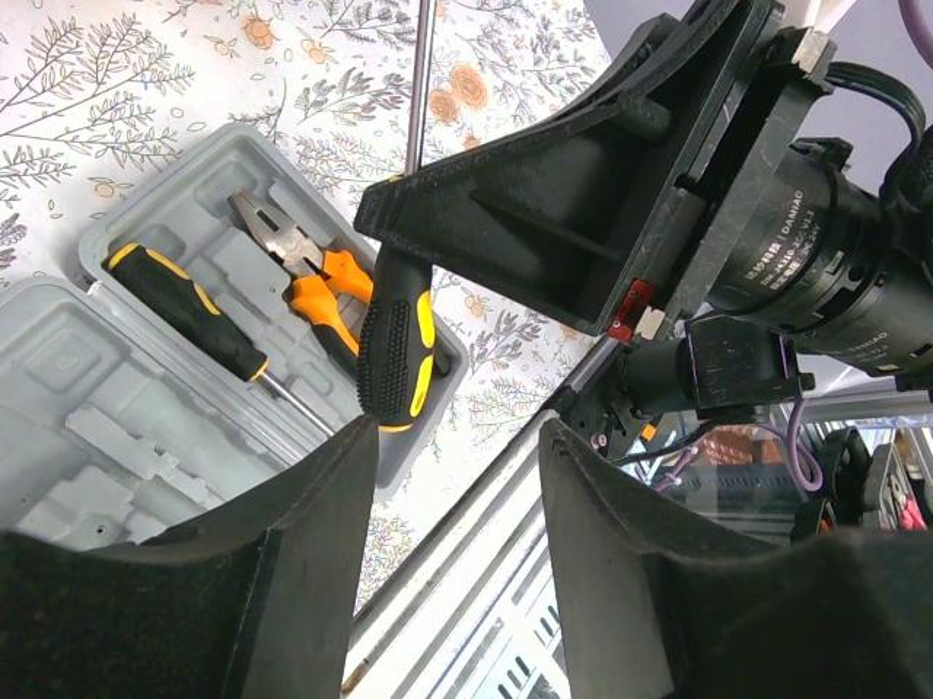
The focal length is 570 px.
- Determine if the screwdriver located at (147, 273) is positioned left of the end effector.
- yes
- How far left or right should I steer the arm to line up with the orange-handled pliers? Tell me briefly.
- Best guess: 7.9 centimetres left.
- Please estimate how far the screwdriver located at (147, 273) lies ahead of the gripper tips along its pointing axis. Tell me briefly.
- 11.2 centimetres from the fingertips.
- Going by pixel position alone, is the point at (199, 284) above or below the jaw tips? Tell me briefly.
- In the image, the point at (199, 284) is above the jaw tips.
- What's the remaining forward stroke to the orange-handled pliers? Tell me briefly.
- Around 16.1 centimetres to go.
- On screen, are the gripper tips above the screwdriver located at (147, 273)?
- No.
